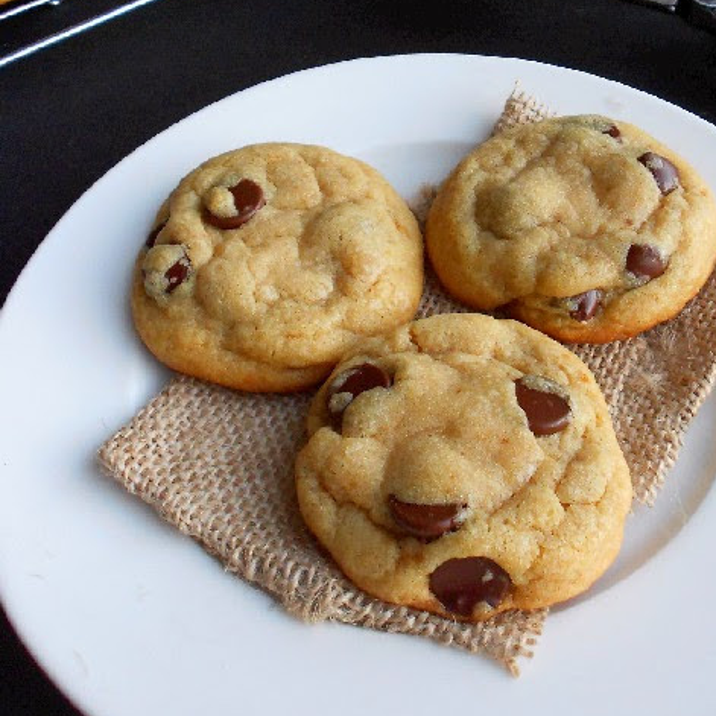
open gripper how much for the cookie on plate at pixel (x=465, y=468)? Answer in a sentence.
Side to side, the width of the cookie on plate at pixel (x=465, y=468) is about 69 mm.

Looking at this photo, what's the depth of the cookie on plate at pixel (x=465, y=468)? Answer in a sentence.
Judging by eye, the cookie on plate at pixel (x=465, y=468) is 298 mm from the camera.

how long is the thing, the chocolate chip at pixel (x=468, y=584)
Answer in a sentence.
The overall length of the chocolate chip at pixel (x=468, y=584) works out to 17 mm.

Where along the depth axis is the burlap cloth, counting from the camera? Answer in a sentence.
The camera sees the burlap cloth at a depth of 326 mm.

